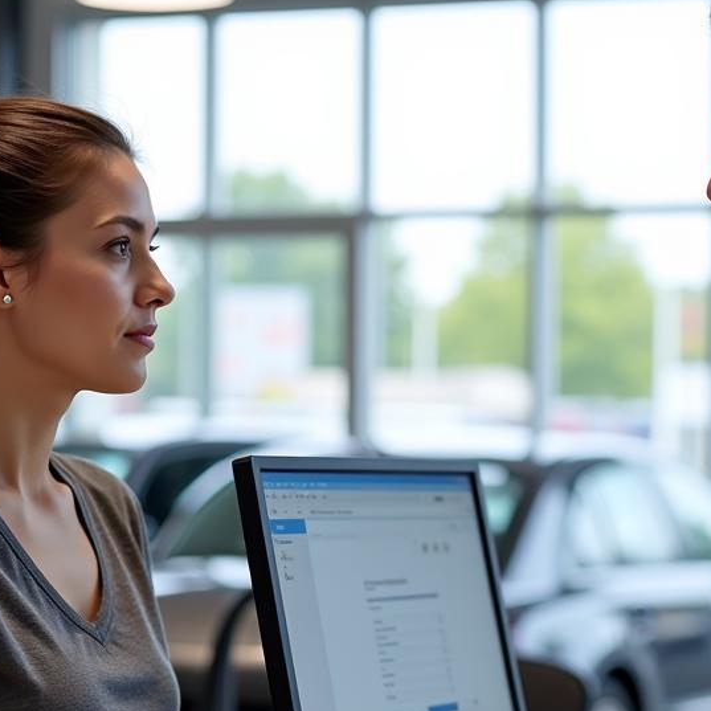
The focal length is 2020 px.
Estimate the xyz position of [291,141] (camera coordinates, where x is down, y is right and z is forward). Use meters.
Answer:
(-1.18, -0.35, 11.30)

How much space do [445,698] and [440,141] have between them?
29.0 feet

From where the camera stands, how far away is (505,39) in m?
10.8

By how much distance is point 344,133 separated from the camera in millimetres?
11195

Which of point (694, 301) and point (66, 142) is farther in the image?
point (694, 301)

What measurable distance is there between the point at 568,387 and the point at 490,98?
1.60 meters

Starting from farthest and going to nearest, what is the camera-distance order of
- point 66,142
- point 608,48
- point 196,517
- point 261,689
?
point 608,48 → point 196,517 → point 261,689 → point 66,142

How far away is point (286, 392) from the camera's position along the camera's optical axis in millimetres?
11418

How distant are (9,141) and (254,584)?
0.56 metres

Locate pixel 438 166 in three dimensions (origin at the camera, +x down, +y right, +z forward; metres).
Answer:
(-1.02, 0.45, 11.04)

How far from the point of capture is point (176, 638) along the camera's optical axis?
16.6 feet

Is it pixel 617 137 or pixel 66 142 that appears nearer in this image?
pixel 66 142

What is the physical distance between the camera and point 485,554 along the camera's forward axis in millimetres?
2516

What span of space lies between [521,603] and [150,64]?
6.15m

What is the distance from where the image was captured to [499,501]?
6.62 metres

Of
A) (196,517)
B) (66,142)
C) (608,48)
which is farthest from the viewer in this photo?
(608,48)

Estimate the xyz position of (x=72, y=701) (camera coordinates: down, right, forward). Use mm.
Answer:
(350, -287, 2041)

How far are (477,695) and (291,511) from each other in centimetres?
39

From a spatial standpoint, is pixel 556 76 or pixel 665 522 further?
pixel 556 76

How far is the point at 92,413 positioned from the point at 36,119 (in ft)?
32.1

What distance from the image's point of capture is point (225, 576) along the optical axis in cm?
594

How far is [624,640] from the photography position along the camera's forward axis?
6683 mm

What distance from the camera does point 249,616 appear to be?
5.36 m
